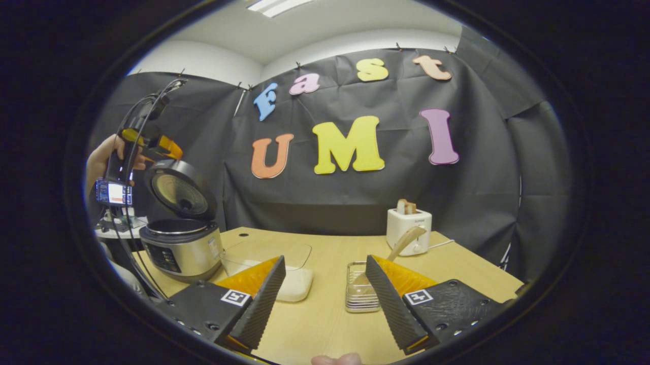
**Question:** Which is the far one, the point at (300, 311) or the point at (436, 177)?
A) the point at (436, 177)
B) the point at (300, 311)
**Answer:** A

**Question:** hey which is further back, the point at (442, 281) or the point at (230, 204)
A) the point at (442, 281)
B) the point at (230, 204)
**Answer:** B

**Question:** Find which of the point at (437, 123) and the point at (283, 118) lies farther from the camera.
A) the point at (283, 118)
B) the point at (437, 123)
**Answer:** A

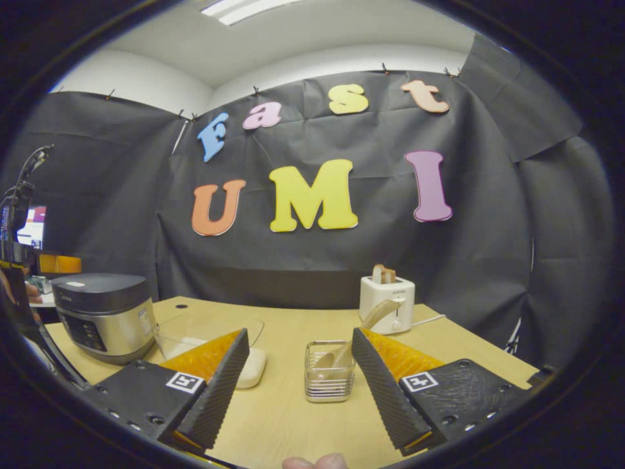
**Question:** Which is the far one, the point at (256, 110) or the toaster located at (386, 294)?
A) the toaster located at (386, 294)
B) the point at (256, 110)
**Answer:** B

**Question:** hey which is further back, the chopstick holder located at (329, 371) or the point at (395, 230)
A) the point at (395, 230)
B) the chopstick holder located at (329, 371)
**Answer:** A

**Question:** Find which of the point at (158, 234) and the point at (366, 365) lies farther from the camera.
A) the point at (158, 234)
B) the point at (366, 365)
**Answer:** A

